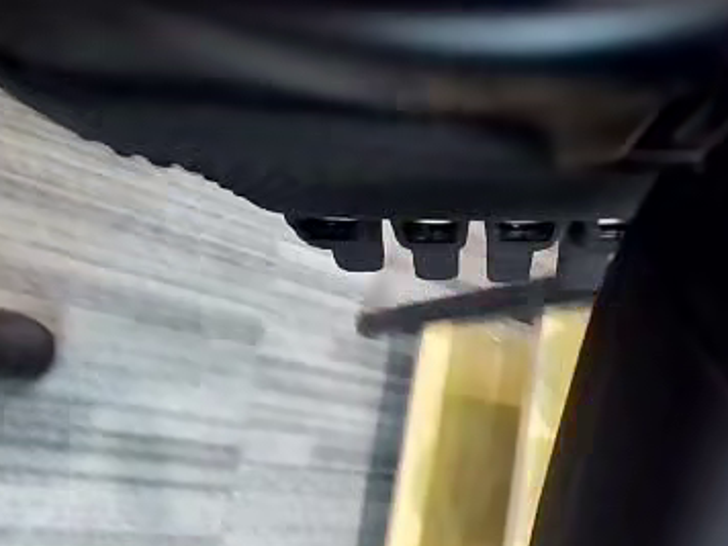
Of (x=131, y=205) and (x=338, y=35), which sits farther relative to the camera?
(x=131, y=205)

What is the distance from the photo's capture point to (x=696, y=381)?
4.3cm

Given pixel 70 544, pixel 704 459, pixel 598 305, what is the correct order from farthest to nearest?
pixel 70 544 → pixel 598 305 → pixel 704 459

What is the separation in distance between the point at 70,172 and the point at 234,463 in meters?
0.300

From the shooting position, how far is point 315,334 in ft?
2.246

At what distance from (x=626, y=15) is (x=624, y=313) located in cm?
2.5

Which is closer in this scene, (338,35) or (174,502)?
(338,35)

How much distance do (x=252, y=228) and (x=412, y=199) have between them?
597mm

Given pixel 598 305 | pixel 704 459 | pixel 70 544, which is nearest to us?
pixel 704 459

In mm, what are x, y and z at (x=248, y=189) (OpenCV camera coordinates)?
(-14, -10, 82)

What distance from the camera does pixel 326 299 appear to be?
0.694 meters

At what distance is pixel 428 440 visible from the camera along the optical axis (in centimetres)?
54.6

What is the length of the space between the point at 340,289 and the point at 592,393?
2.108ft

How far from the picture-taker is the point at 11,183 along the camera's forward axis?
57.4 cm

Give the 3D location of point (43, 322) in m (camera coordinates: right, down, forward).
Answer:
(-0.263, 0.045, 0.577)

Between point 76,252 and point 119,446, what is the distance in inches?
6.89

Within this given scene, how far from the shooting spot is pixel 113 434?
0.593 meters

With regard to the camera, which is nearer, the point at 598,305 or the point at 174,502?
the point at 598,305

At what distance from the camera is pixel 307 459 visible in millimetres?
673

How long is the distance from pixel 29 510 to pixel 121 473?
2.78 inches

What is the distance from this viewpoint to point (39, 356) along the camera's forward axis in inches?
22.00

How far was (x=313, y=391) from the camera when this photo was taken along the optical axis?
2.236 ft

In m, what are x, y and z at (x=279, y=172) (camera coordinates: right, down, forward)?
(-0.009, -0.011, 0.072)
